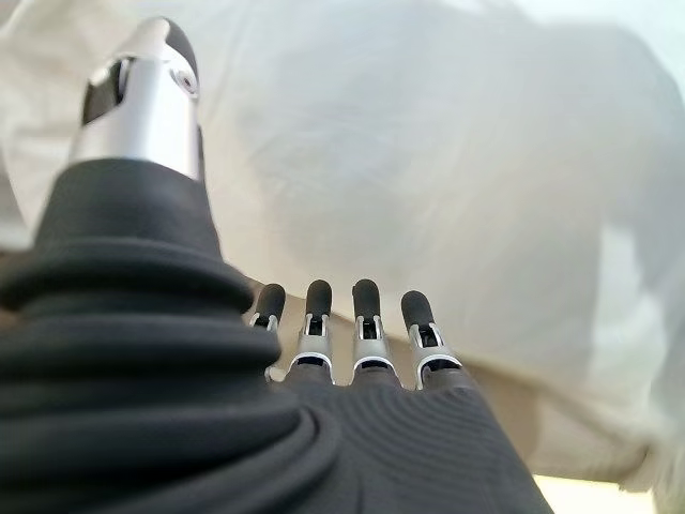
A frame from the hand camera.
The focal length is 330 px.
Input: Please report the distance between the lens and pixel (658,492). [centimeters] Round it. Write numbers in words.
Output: Twenty-six centimetres.
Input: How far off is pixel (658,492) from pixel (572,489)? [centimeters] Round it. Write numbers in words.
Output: Six centimetres.
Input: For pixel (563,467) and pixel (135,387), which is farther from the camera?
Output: Pixel (563,467).
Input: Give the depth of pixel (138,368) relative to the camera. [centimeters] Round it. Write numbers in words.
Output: Five centimetres.
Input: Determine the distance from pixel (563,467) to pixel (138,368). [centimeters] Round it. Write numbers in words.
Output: Thirty-five centimetres.
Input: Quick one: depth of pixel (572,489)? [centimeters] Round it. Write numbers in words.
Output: Twenty-eight centimetres.
